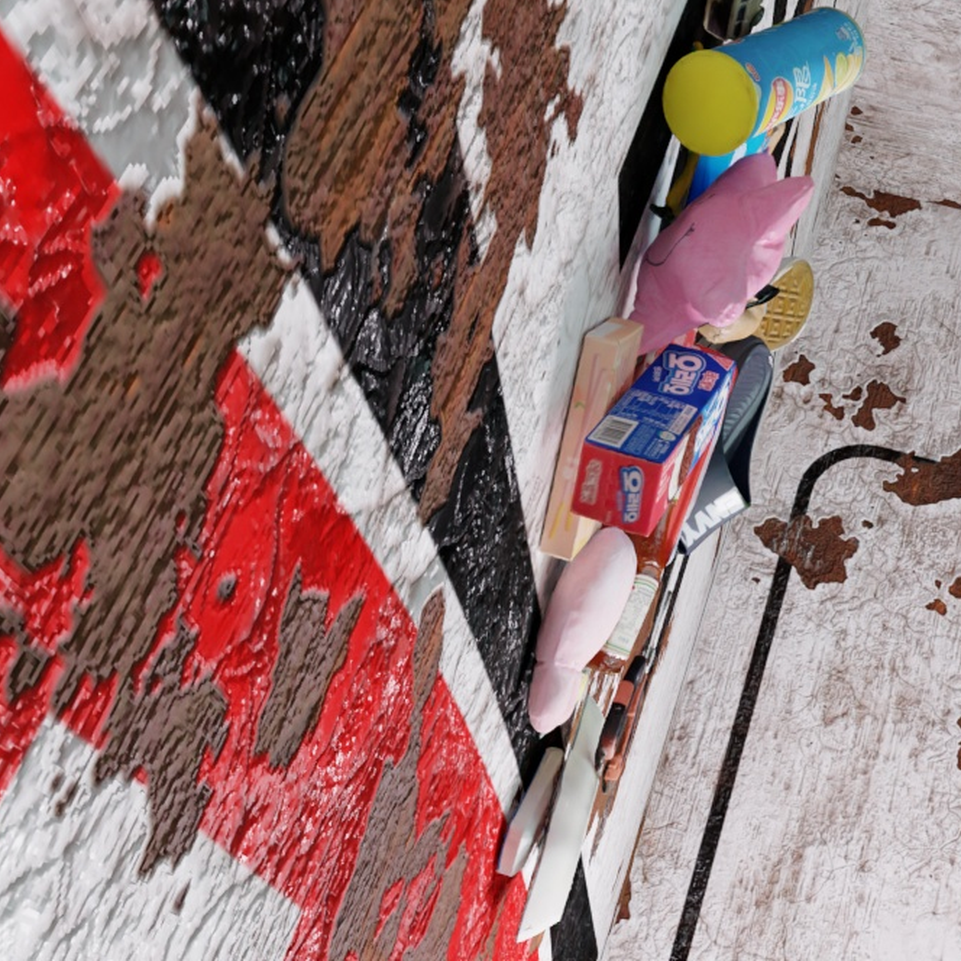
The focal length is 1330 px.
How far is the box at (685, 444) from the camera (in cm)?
116.9
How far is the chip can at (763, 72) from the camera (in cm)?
97.8
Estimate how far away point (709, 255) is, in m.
0.924
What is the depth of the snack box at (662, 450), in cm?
91.3
